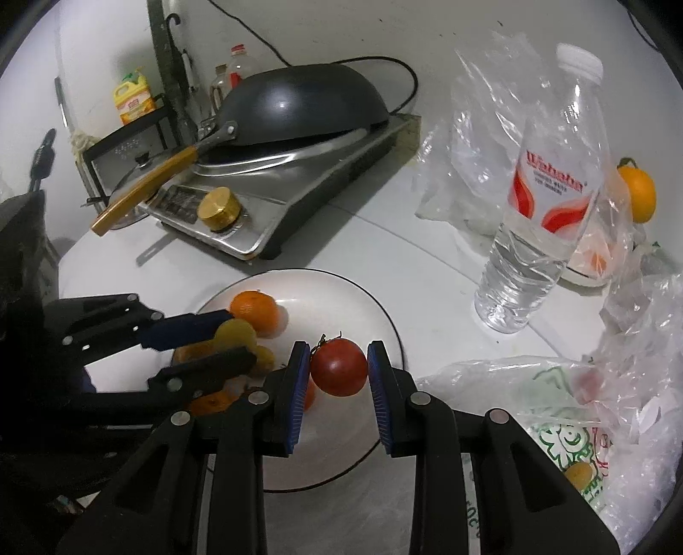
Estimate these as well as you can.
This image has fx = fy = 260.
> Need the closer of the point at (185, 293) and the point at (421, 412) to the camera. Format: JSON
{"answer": "point at (421, 412)"}
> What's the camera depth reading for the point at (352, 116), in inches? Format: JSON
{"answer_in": 12.2}
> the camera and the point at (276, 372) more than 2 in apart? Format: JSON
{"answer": true}
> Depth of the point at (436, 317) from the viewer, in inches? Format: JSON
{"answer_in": 8.6}
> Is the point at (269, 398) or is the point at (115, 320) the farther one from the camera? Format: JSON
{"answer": "point at (115, 320)"}
